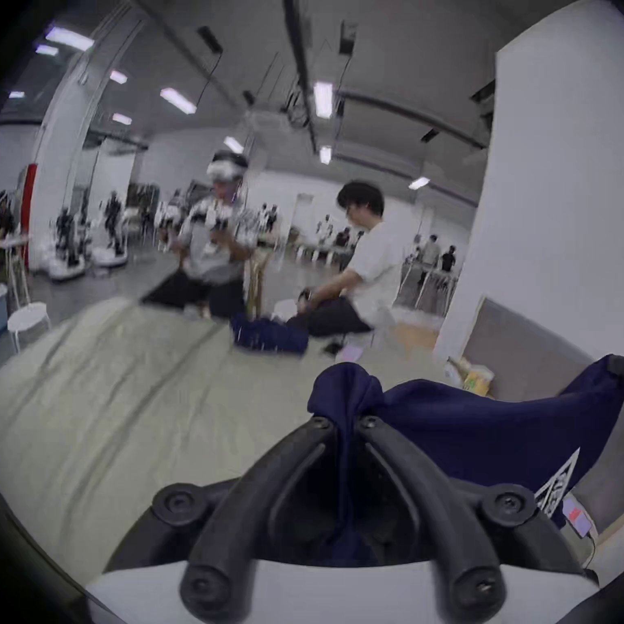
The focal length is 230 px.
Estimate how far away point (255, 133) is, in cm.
647.7
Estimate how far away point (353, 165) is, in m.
7.45
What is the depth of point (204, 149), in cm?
631.3
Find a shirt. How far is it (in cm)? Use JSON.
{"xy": [376, 261], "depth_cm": 107.7}
